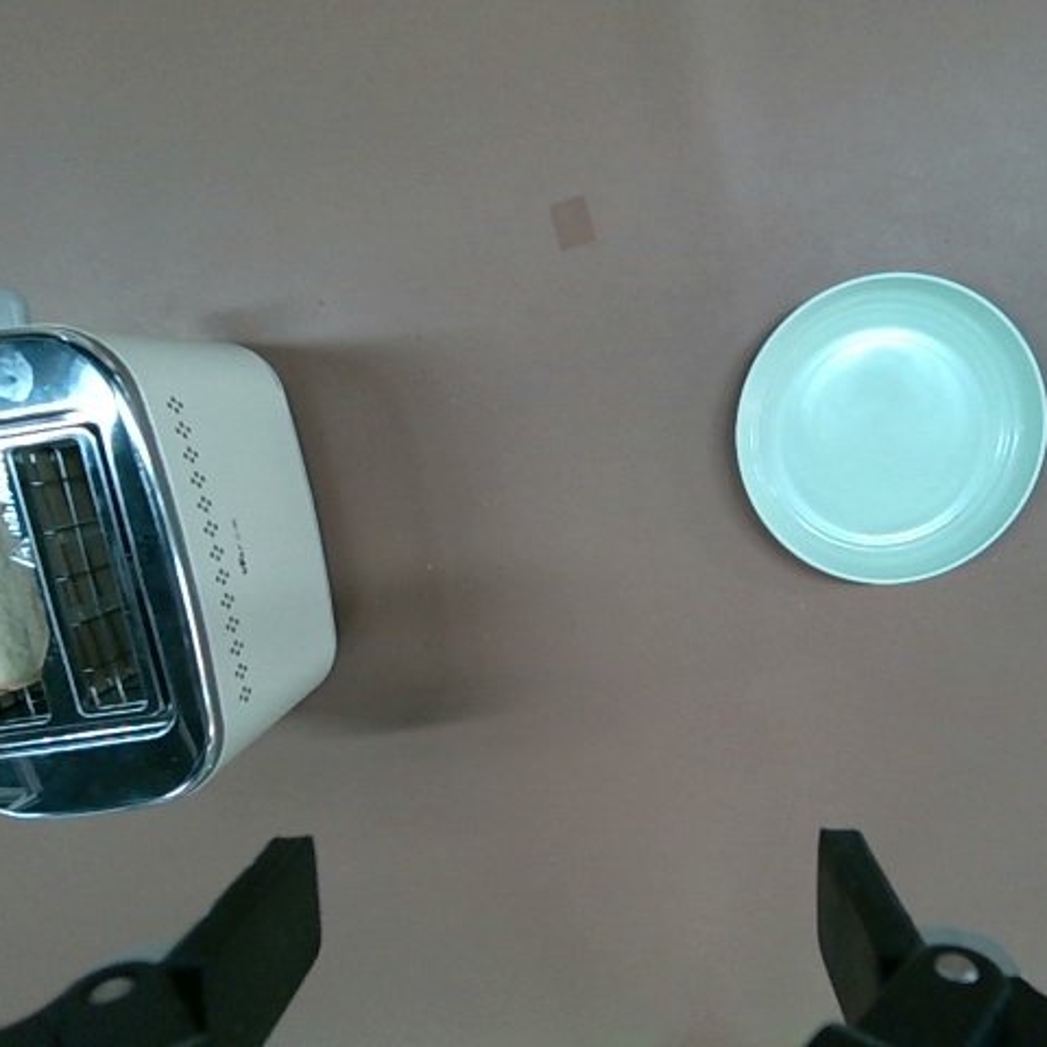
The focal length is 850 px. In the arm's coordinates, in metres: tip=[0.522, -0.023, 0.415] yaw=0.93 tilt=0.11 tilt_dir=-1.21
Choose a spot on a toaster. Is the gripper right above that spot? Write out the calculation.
Toaster: pixel (225, 548)
Spot straight below the gripper: (648, 512)
Offset right in the picture ≈ -0.225 m
Offset up in the picture ≈ 0.004 m
Picture right, in the arm's axes = (cos(yaw), sin(yaw)) = (cos(0.93), sin(0.93)) = (0.598, 0.802)
Picture up, in the arm's axes = (-sin(yaw), cos(yaw)) = (-0.802, 0.598)
Move = offset right * picture right + offset up * picture up = -0.225 * (0.598, 0.802) + 0.004 * (-0.802, 0.598) = (-0.138, -0.178) m
Target = tip + move = (0.522, -0.023) + (-0.138, -0.178) = (0.384, -0.201) m
Distance to move = sqrt((-0.138)^2 + (-0.178)^2) = 0.225 m
Lined up (within 0.02 m)? 0.225 >= 0.02, so no
